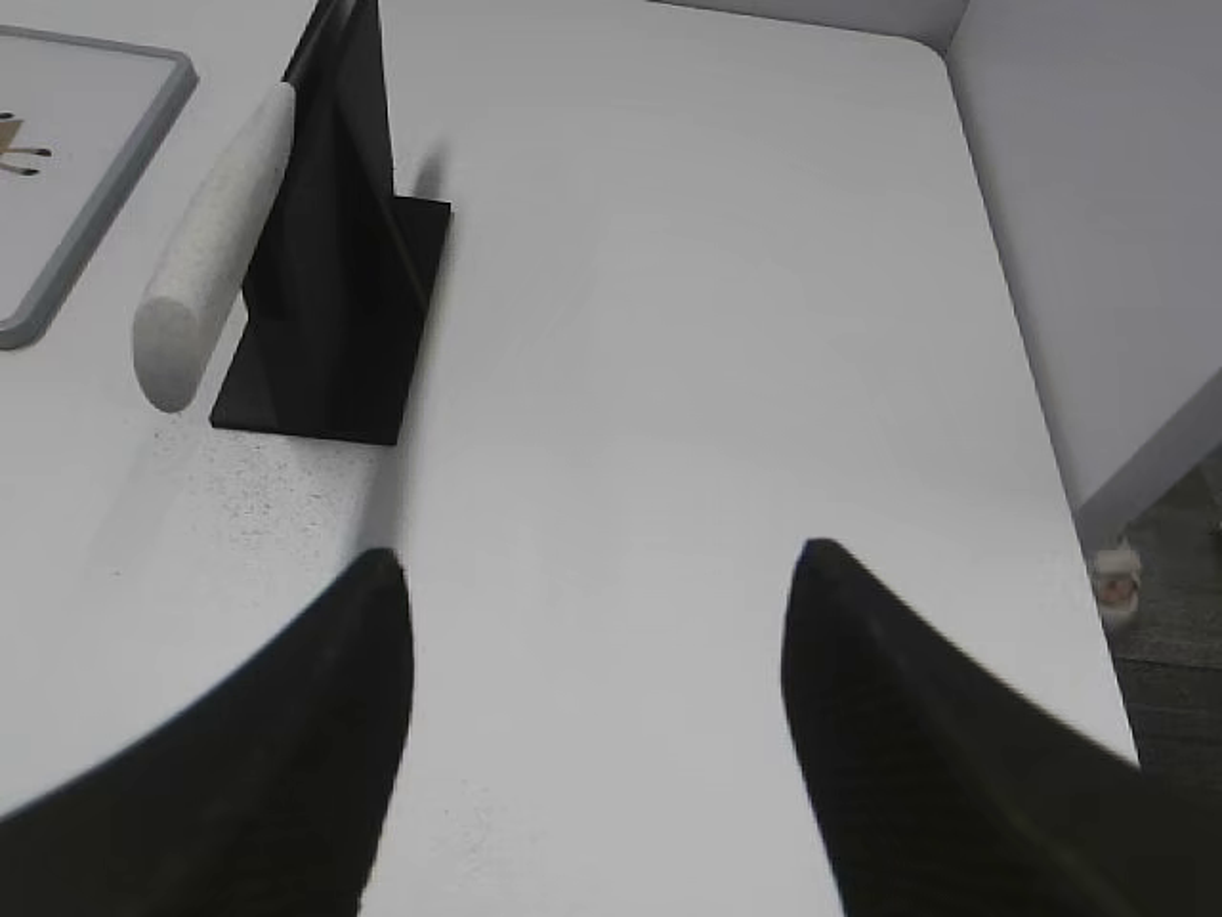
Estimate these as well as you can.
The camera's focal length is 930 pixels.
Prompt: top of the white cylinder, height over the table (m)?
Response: 0.150

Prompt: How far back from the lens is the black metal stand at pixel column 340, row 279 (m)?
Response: 0.396

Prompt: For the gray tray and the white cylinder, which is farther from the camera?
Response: gray tray

